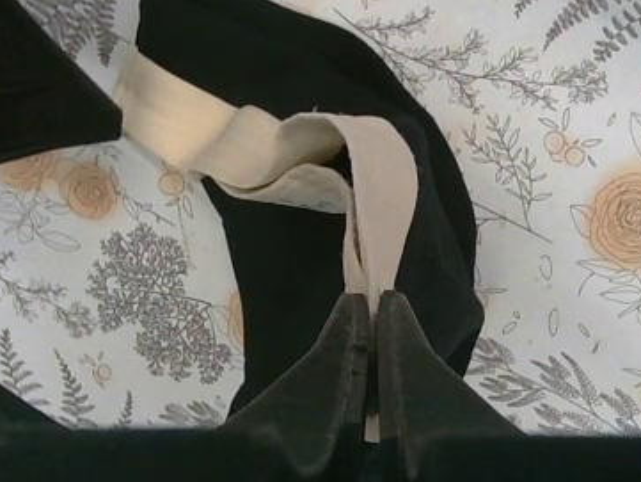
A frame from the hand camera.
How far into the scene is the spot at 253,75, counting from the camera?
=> 300 mm
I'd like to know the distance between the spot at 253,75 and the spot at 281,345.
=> 120 mm
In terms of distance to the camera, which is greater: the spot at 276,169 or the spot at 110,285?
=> The spot at 110,285
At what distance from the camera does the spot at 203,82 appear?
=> 306 mm
